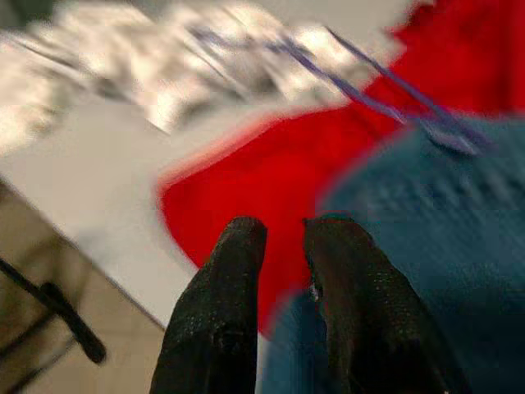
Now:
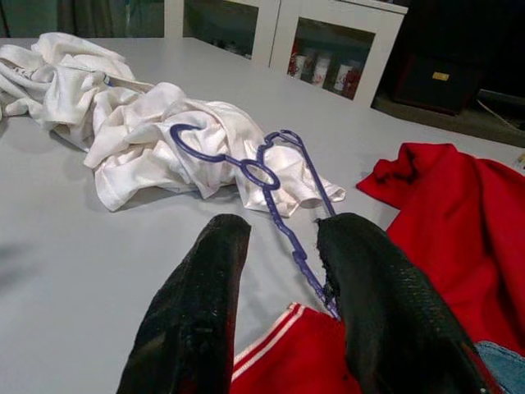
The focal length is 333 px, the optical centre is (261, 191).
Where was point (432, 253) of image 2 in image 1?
[483, 72]
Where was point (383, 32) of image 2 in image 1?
out of view
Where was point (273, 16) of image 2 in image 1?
out of view
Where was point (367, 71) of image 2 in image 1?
out of view
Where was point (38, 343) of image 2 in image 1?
[134, 228]
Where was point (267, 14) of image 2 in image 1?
out of view
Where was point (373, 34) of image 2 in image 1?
out of view
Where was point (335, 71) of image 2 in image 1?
out of view
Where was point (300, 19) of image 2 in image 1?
out of view
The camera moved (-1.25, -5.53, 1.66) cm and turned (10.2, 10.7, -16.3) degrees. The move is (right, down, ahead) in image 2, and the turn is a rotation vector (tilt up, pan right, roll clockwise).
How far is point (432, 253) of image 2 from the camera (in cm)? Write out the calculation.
In image 1: (483, 72)
Lens distortion: small
Corrected for the turn = (483, 72) rotated by (-10.2, -10.7, 16.3) degrees = (411, 193)
Shift in y = 193 − 253 = -60 px
Pixels from centre = 193 − 191 = 2 px
Depth = (focal length × move down − pixels from centre × move ahead) / shift = (333 × (-5.53) − 2 × 1.66) / (-60) = (-1841.49 − 3.32) / (-60) = -1844.81 / (-60) = 30.7 cm
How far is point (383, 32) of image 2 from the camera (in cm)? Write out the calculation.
In image 1: out of view, so can't triangulate
Depth ≈ 106.6 cm
